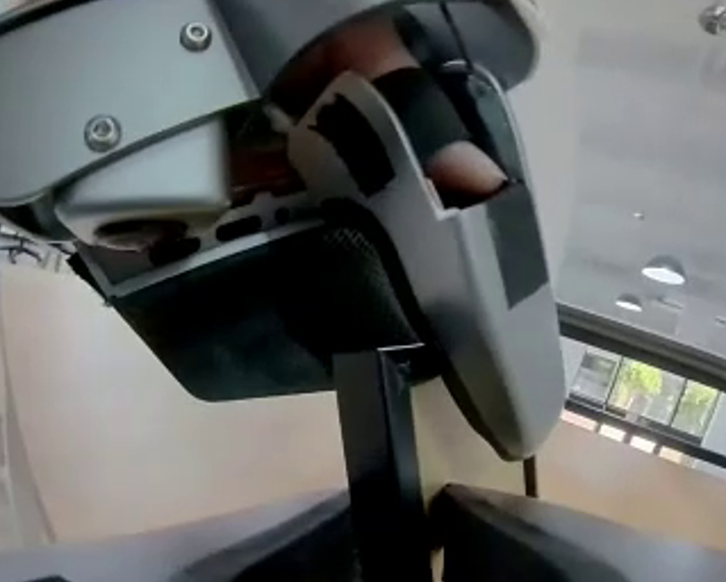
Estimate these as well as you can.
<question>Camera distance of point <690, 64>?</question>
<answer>184.6 centimetres</answer>
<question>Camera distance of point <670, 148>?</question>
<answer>267.4 centimetres</answer>
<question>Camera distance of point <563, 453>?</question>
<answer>43.1 centimetres</answer>
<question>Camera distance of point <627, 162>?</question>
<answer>319.6 centimetres</answer>
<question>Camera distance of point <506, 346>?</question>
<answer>8.5 centimetres</answer>
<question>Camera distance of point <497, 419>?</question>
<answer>9.3 centimetres</answer>
